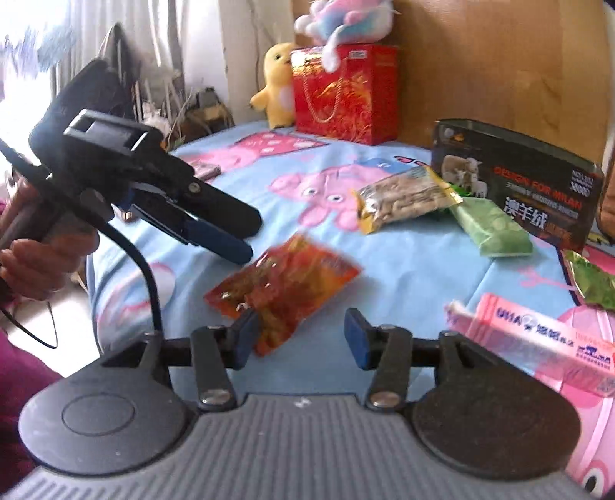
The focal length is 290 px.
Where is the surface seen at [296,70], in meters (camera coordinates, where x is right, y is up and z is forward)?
(-0.011, 0.368, 0.506)

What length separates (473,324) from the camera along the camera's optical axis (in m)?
0.123

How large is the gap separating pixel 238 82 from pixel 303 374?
0.816 m

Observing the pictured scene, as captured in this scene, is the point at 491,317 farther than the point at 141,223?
No

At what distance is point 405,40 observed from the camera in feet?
1.334

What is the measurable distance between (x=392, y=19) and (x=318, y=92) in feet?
0.686

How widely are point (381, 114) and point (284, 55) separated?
0.262 meters

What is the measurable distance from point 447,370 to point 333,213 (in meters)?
0.211

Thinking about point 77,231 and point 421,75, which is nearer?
point 77,231

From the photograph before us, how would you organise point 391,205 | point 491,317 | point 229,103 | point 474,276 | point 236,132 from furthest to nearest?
point 229,103, point 236,132, point 391,205, point 474,276, point 491,317

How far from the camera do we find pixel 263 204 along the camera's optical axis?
0.957 feet

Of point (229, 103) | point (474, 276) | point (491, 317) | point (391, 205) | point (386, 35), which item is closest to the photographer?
point (491, 317)

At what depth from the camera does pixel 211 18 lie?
1.999ft

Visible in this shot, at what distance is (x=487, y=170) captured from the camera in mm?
229

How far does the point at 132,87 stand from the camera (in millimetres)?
625

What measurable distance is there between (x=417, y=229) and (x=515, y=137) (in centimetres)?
21.4

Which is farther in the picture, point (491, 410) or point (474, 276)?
point (474, 276)

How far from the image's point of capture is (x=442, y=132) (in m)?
0.256

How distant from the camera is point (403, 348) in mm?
79

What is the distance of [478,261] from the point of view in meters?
0.186

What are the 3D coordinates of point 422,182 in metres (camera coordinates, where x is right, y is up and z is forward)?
(0.109, 0.061, 0.238)

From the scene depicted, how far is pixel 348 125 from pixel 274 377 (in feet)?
1.539

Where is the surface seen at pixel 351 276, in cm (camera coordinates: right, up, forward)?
(2.9, -1.6, 16.7)
